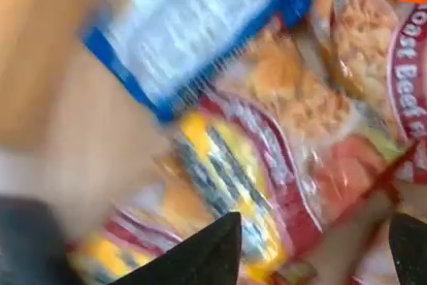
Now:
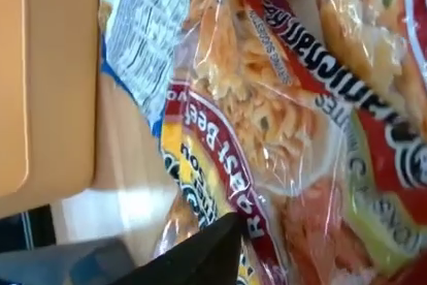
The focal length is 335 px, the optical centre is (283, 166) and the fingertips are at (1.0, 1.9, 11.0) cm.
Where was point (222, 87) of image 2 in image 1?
[269, 93]
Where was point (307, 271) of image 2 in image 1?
[327, 187]
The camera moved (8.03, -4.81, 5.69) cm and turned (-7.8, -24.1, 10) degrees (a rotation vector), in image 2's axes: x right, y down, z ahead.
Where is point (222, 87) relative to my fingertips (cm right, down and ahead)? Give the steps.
Same point in image 1: (269, 93)
Lens distortion: small
Without the rotation = (269, 93) rotated by (7.8, 24.1, -10) degrees = (399, 27)
Parallax in x = 399 - 222 = 177 px
Pixels from centre = 399 - 283 = 116 px
Depth = (focal length * move right - pixels from centre * move ahead) / parallax = (335 * 8.03 - 116 * 5.69) / 177 = (2690.05 - 660.04) / 177 = 2030.01 / 177 = 11.5 cm
Right of the camera = (x - centre x) * depth / focal length = (222 - 283) * 11.5 / 335 = -2.1 cm
Down from the camera = (y - centre y) * depth / focal length = (87 - 166) * 11.5 / 335 = -2.7 cm
From the fingertips = (right, down, depth) - fingertips = (-2.1, -2.7, 11.5) - (1.0, 1.9, 11.0) = (-3.1, -4.6, 0.5) cm
Would closing now pinch that exact spot? no
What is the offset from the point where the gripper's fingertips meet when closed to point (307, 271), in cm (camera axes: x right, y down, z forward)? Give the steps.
Same point in image 1: (327, 187)
Lens distortion: small
Without the rotation = (327, 187) rotated by (7.8, 24.1, -10) degrees = (488, 117)
Parallax in x = 488 - 307 = 181 px
Pixels from centre = 488 - 283 = 205 px
Depth = (focal length * move right - pixels from centre * move ahead) / parallax = (335 * 8.03 - 205 * 5.69) / 181 = (2690.05 - 1166.45) / 181 = 1523.6 / 181 = 8.4 cm
Right of the camera = (x - centre x) * depth / focal length = (307 - 283) * 8.4 / 335 = 0.6 cm
Down from the camera = (y - centre y) * depth / focal length = (271 - 166) * 8.4 / 335 = 2.6 cm
From the fingertips = (right, down, depth) - fingertips = (0.6, 2.6, 8.4) - (1.0, 1.9, 11.0) = (-0.4, 0.7, -2.6) cm
Would closing now pinch that exact spot? maybe
